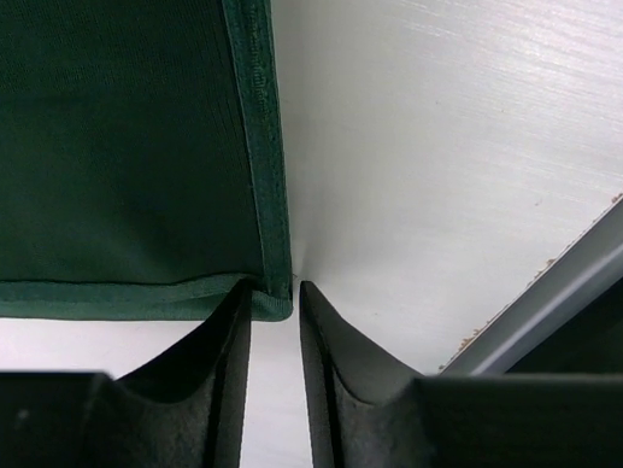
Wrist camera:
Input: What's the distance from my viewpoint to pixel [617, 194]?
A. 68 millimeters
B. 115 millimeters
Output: B
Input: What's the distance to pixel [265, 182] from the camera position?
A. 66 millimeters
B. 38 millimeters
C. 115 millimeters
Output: C
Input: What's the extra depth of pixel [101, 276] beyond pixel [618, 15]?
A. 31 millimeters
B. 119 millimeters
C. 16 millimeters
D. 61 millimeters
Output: D
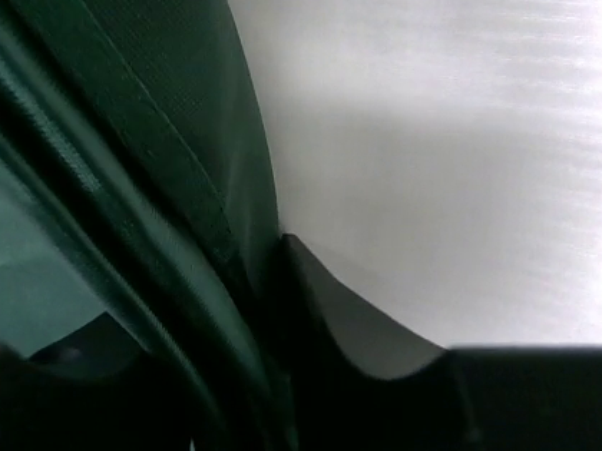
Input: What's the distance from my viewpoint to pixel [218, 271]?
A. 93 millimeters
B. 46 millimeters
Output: A
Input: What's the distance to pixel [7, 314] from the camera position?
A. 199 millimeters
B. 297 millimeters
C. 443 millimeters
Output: A
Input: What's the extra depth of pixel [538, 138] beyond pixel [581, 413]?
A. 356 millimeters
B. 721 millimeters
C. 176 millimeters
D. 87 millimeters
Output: D
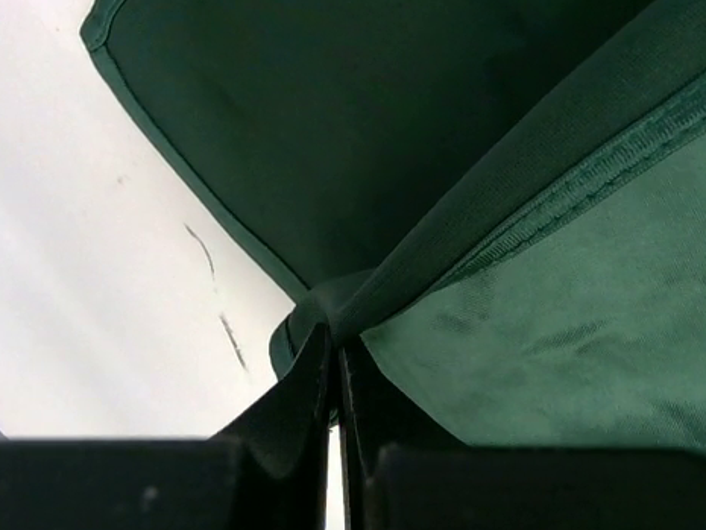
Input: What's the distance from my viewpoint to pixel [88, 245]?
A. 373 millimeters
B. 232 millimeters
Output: B
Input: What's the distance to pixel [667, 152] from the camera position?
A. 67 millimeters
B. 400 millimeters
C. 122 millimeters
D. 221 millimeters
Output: C
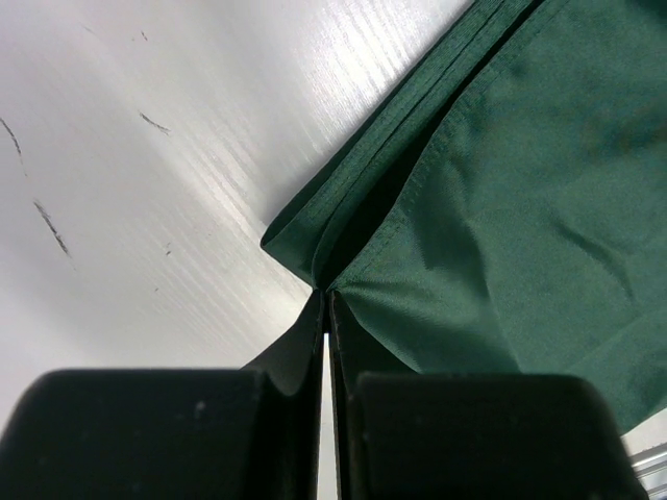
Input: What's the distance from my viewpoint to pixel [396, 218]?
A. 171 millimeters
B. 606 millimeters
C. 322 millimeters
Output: A
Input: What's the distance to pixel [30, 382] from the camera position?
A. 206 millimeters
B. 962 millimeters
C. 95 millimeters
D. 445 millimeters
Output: A
